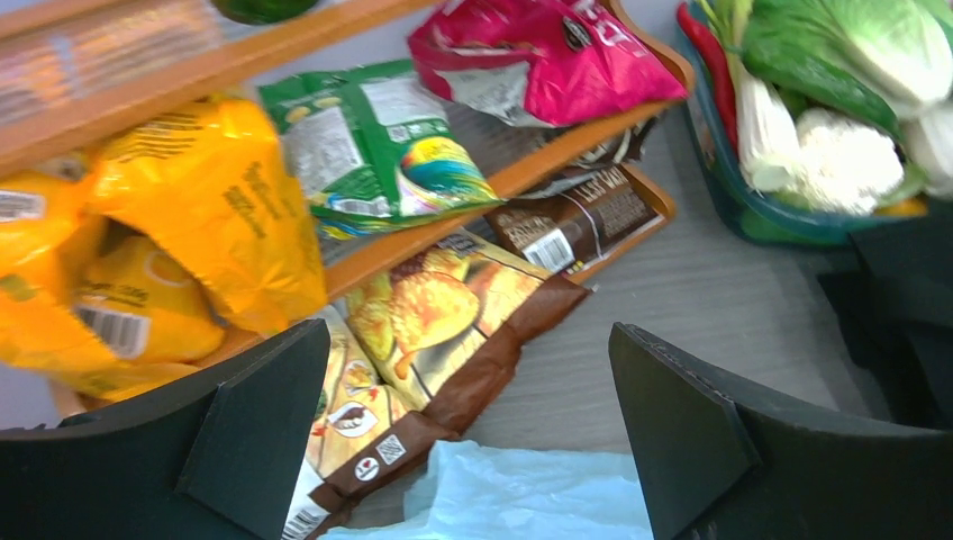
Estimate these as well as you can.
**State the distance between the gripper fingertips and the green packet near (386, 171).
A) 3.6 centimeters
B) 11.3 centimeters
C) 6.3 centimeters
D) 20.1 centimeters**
D) 20.1 centimeters

